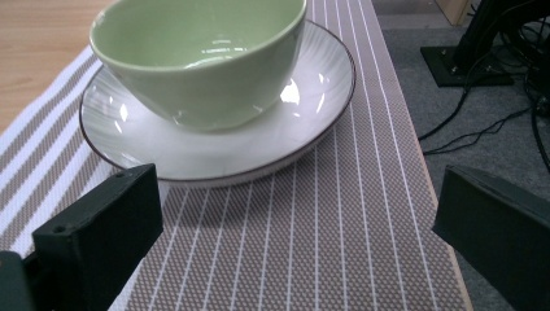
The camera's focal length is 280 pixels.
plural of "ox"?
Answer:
Oxen
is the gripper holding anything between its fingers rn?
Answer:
No, nothing gripped
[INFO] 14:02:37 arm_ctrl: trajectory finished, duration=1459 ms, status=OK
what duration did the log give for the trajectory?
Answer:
1459 ms
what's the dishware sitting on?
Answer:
A striped placemat or cloth
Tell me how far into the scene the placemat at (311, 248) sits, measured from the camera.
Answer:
143 millimeters.
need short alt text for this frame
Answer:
Green bowl on a white dish, seen from a gripper
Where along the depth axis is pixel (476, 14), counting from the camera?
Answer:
1102 millimeters.
